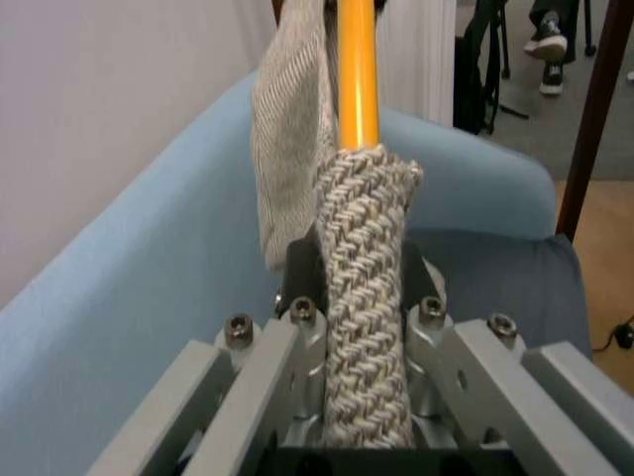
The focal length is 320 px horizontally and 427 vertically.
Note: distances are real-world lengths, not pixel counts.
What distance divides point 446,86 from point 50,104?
106.2 centimetres

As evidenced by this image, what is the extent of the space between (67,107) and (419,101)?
101.8cm

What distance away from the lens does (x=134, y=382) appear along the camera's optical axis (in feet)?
1.562

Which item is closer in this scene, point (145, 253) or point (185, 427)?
point (185, 427)

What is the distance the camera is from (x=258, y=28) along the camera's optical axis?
914 mm

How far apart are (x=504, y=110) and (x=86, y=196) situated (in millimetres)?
1901

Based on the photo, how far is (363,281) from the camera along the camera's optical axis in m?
0.103

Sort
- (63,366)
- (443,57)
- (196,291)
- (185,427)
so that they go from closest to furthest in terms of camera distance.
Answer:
(185,427) < (63,366) < (196,291) < (443,57)

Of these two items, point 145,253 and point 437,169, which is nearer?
point 145,253

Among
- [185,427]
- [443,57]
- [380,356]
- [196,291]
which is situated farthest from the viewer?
[443,57]

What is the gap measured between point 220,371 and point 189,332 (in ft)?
1.706

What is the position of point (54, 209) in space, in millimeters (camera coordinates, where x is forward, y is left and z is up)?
(502, 408, 35)

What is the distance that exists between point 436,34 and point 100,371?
1093 millimetres

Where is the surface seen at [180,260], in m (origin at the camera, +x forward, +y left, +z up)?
(0.541, 0.225, -0.026)

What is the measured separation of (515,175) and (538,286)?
17.5 centimetres

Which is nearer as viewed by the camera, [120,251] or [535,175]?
[120,251]

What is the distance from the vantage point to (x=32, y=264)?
482 millimetres

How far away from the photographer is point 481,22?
1.453 metres

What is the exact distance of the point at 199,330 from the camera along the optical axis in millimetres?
575

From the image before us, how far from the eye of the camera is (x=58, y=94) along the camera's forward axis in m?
0.492

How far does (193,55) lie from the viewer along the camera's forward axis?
717 millimetres

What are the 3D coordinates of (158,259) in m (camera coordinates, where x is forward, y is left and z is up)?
(0.509, 0.246, -0.023)

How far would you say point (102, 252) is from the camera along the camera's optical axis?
0.455 metres
